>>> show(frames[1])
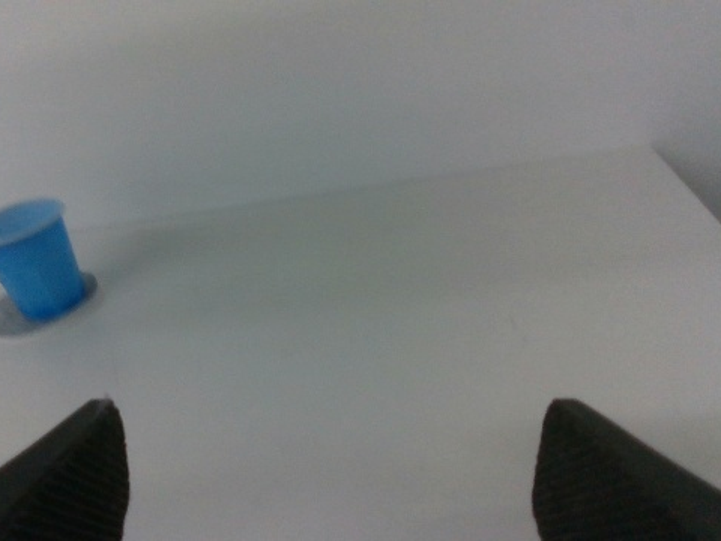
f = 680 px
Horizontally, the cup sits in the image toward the left.
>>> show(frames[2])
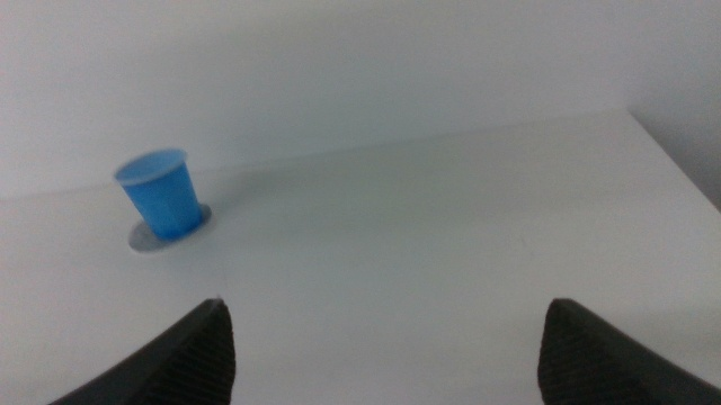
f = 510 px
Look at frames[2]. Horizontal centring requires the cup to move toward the right.
